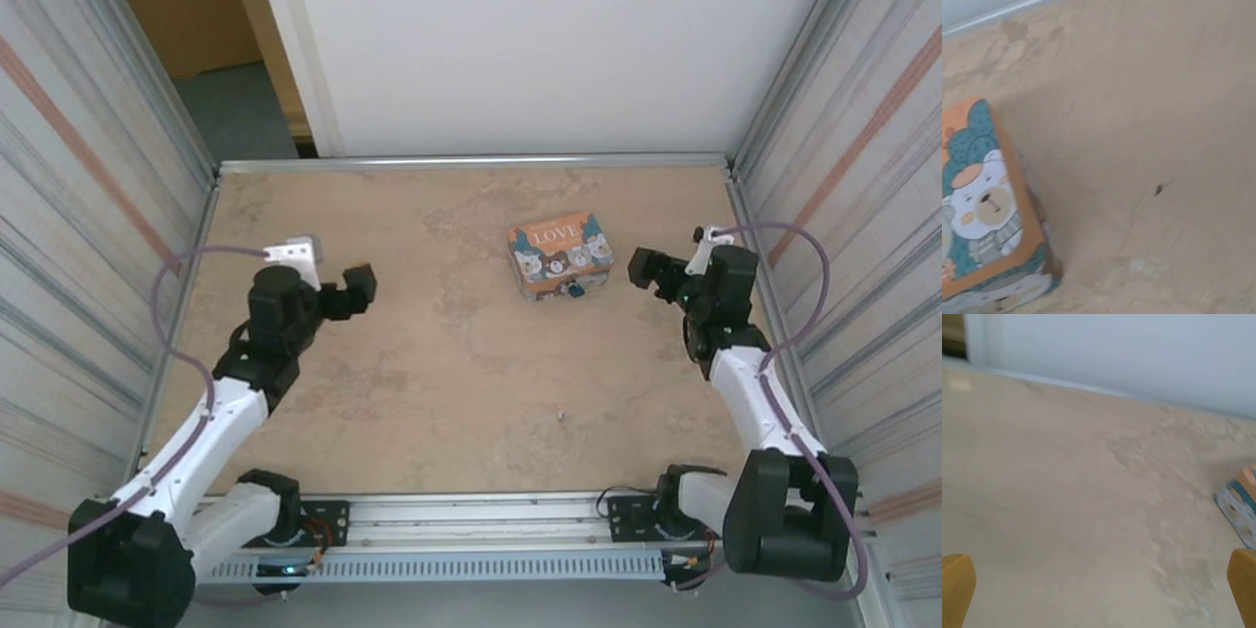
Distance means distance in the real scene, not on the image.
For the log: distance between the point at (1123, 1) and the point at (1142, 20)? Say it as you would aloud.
Thirty-nine millimetres
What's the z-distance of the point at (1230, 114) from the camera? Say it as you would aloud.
Three hundred eleven millimetres
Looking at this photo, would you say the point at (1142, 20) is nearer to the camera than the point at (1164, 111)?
Nope
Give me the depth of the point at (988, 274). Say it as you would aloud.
Two hundred twenty-three millimetres
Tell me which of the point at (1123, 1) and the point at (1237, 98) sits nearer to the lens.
The point at (1237, 98)
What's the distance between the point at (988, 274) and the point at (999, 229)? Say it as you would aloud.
Twenty-five millimetres
